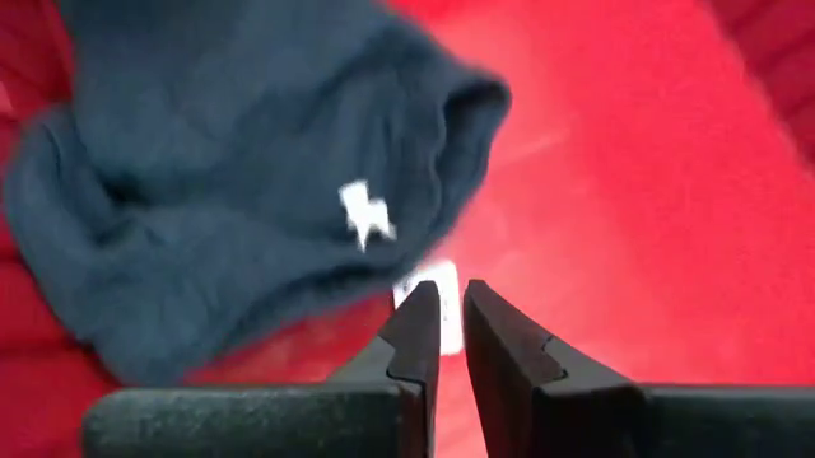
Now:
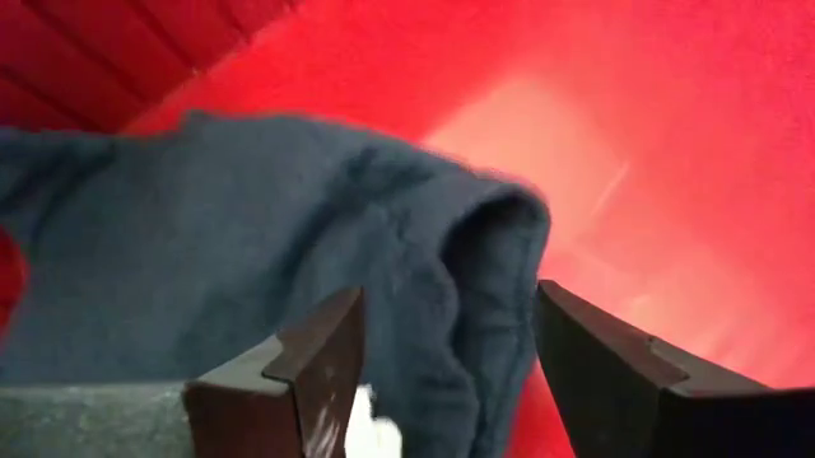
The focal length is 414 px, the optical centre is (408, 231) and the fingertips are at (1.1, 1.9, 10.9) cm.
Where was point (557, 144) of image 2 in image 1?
[512, 66]
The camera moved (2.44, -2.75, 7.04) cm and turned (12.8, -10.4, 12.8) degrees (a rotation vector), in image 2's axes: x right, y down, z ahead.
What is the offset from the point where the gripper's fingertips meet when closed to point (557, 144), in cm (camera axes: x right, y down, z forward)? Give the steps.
Match in image 1: (512, 66)
Lens distortion: small, but the shift is too small to rely on once the turn is undone
Depth ≈ 22.2 cm
Right of the camera = (x - centre x) * depth / focal length = (557 - 408) * 22.2 / 414 = 8.0 cm
Down from the camera = (y - centre y) * depth / focal length = (144 - 231) * 22.2 / 414 = -4.7 cm
From the fingertips = (right, down, depth) - fingertips = (8.0, -4.7, 22.2) - (1.1, 1.9, 10.9) = (6.9, -6.6, 11.3) cm
Would closing now pinch that exact spot? no
